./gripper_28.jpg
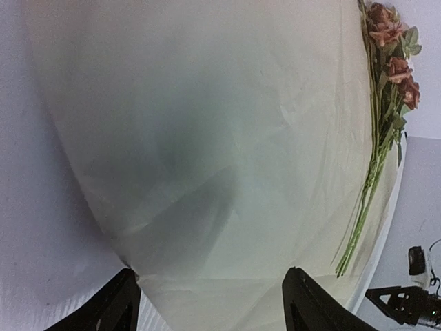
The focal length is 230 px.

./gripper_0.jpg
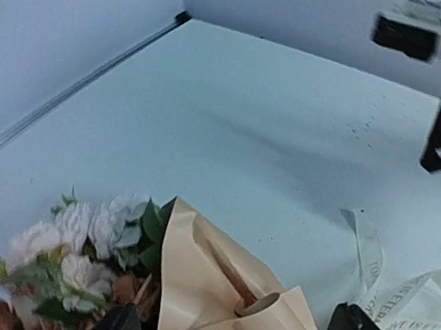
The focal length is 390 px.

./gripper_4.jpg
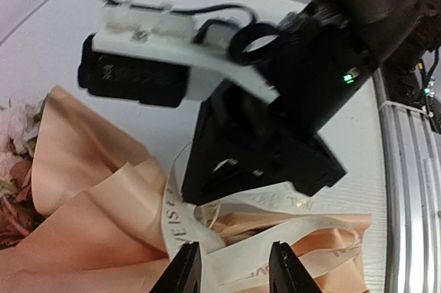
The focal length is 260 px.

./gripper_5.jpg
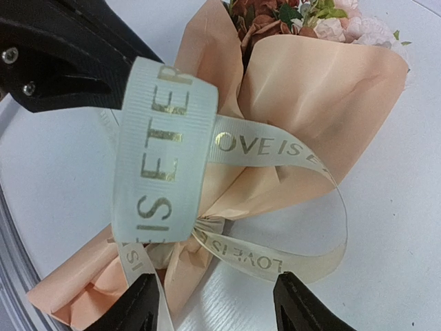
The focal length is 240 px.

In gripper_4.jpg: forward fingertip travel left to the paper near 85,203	5.0 cm
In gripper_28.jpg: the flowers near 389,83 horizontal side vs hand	right
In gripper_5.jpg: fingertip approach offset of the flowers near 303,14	20.3 cm
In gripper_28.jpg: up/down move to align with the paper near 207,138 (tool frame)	up by 4.6 cm
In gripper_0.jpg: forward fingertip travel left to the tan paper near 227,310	11.3 cm
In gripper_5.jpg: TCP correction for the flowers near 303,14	right by 9.5 cm / up by 14.2 cm
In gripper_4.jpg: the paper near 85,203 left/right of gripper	left
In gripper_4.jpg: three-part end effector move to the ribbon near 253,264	right by 0.9 cm / down by 6.7 cm / forward by 3.8 cm
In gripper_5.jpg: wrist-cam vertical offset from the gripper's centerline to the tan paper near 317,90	up by 7.0 cm
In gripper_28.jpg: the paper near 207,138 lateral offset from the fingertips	left by 0.4 cm
